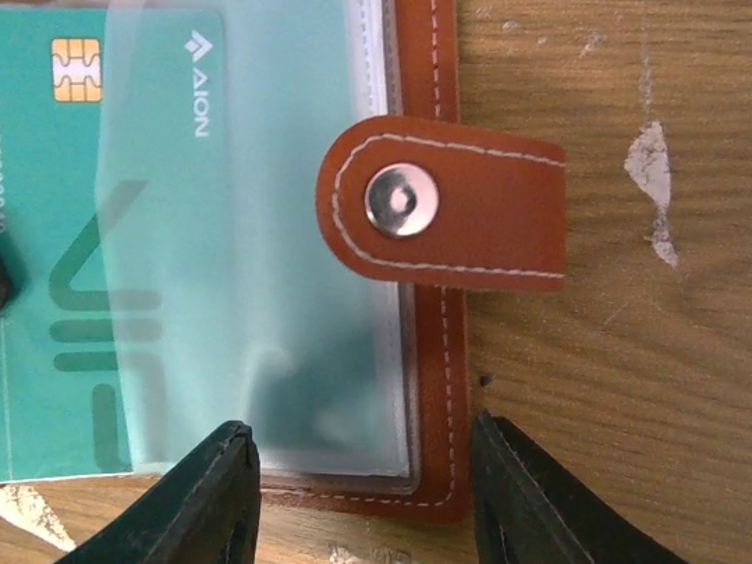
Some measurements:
Q1. Is the gripper pointing at the teal card located at <9, 91> tightly enough, meaning within 40 millimetres? Yes or no?
A1. no

Q2. Distance the end effector must still advance to draw level with the teal card located at <9, 91> (millimeters)? Just the number.
A2. 28

